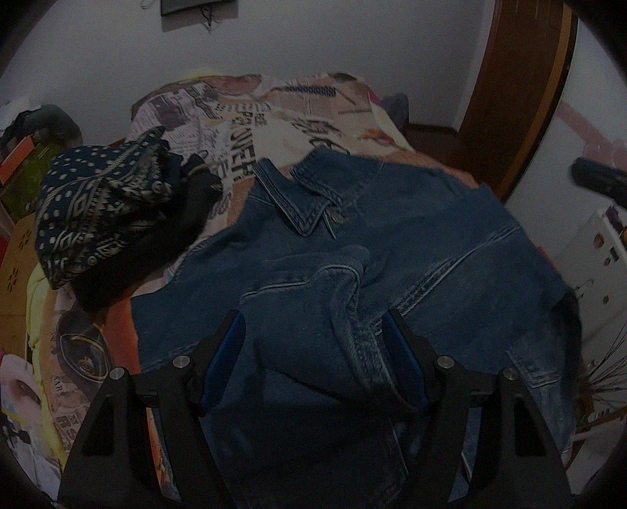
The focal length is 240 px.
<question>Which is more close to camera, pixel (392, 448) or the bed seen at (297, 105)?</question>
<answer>From the camera's viewpoint, the closer of pixel (392, 448) and the bed seen at (297, 105) is pixel (392, 448).</answer>
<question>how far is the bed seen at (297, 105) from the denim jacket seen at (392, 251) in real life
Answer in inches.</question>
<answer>The bed seen at (297, 105) lies at a distance from the denim jacket seen at (392, 251) of about 21 inches.</answer>
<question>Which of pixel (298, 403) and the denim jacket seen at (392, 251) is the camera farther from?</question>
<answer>From the camera's viewpoint, the farther of pixel (298, 403) and the denim jacket seen at (392, 251) is the denim jacket seen at (392, 251).</answer>
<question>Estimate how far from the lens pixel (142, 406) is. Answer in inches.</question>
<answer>The range from the camera to pixel (142, 406) is 2 inches.</answer>
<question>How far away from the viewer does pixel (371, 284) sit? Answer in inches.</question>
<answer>From where the picture was taken, pixel (371, 284) is about 7 inches away.</answer>
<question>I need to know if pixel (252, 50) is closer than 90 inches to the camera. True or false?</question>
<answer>True.</answer>
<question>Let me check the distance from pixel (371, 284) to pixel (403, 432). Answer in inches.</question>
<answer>Straight-line distance, pixel (371, 284) to pixel (403, 432): 5 inches.</answer>
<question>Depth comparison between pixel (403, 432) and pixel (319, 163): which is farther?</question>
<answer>Of the two, pixel (403, 432) and pixel (319, 163), the farther is pixel (319, 163).</answer>
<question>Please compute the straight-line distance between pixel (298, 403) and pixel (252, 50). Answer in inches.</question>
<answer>Measured in 3D, the distance from pixel (298, 403) to pixel (252, 50) is 58 inches.</answer>
